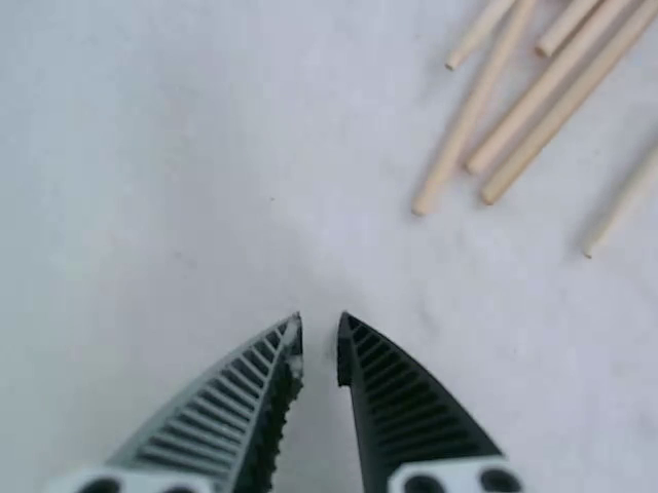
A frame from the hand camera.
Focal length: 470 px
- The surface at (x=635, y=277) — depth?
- around 14.2 cm
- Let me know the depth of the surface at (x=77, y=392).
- around 18.4 cm
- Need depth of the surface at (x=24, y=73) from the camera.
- around 19.1 cm
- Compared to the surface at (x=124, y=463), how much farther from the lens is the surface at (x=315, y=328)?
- around 8.1 cm
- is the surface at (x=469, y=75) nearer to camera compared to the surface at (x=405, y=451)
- no
